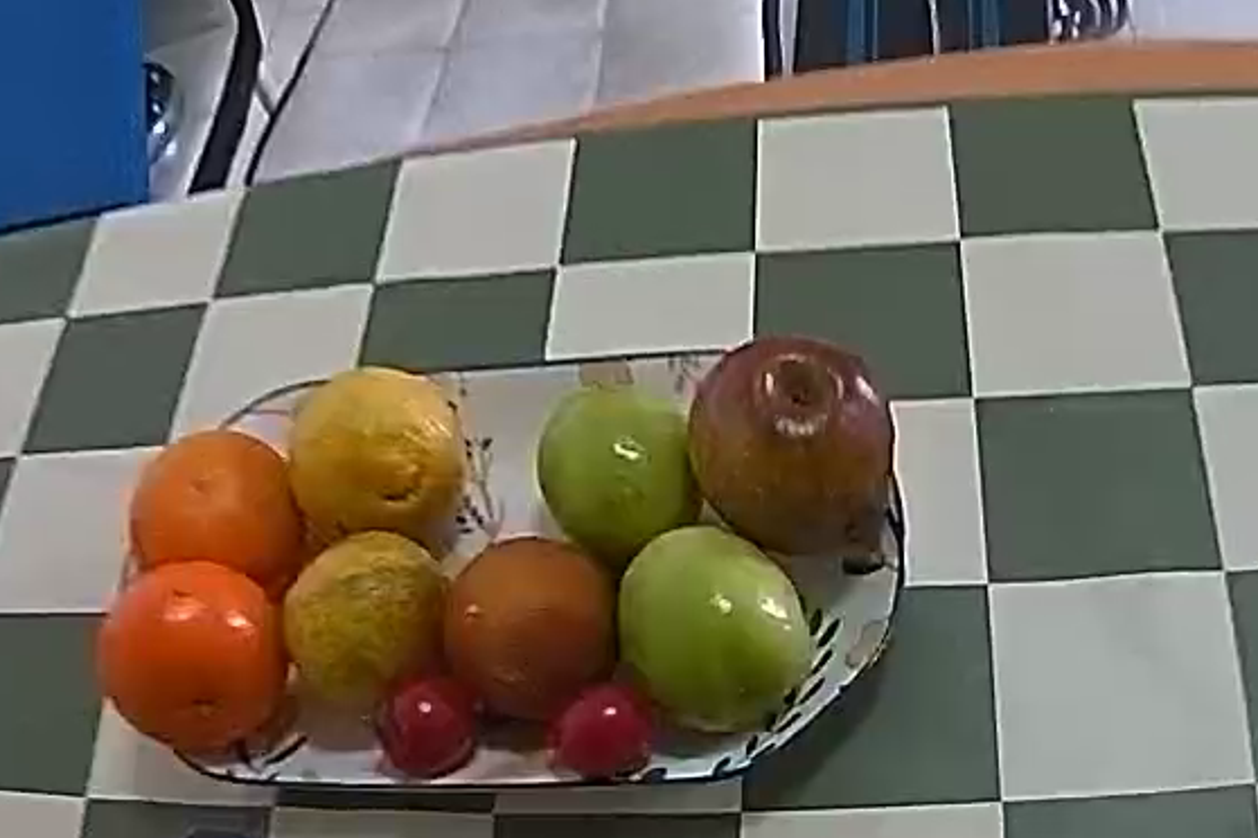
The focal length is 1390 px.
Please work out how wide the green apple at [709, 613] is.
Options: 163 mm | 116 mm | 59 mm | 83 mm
59 mm

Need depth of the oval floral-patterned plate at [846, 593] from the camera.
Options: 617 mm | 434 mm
434 mm

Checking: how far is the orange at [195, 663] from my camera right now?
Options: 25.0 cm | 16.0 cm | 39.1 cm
39.1 cm

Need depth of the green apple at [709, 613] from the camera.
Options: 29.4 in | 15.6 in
15.6 in

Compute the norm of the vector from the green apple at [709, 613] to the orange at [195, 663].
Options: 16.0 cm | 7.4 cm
16.0 cm

